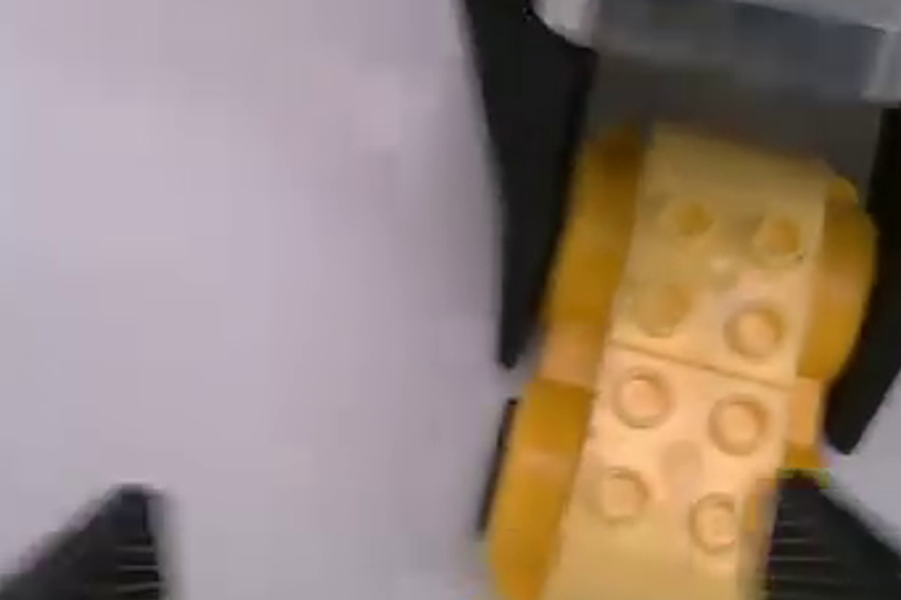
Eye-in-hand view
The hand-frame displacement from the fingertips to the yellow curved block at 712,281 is 0.043 m to the right, 0.025 m down and 0.081 m forward.
